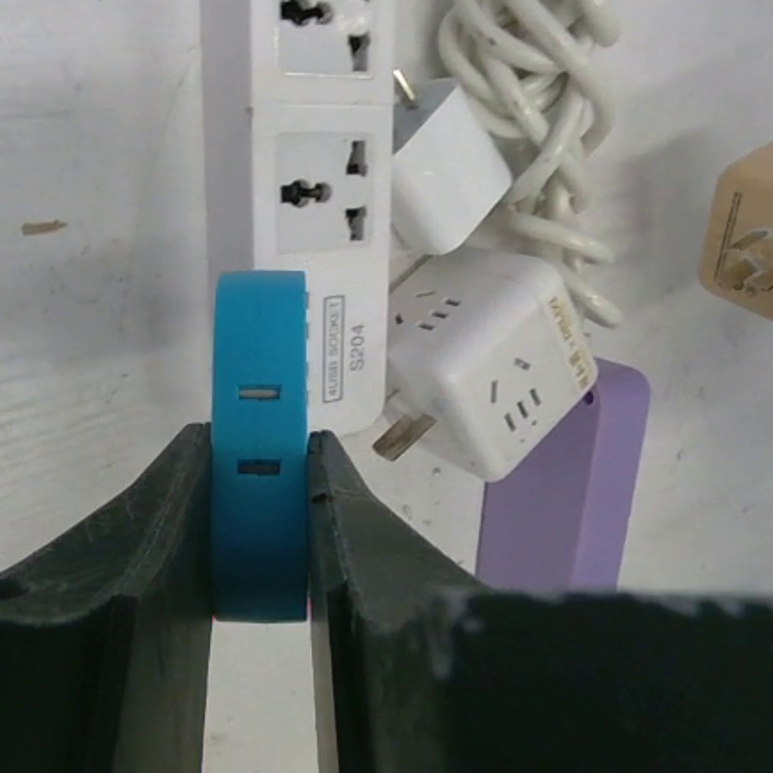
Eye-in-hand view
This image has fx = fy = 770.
From the image, the width of the blue block is estimated at 0.016 m.
Along its longest axis, the blue block measures 0.060 m.
Out of the strip and the blue block, the one further from the camera is the strip.
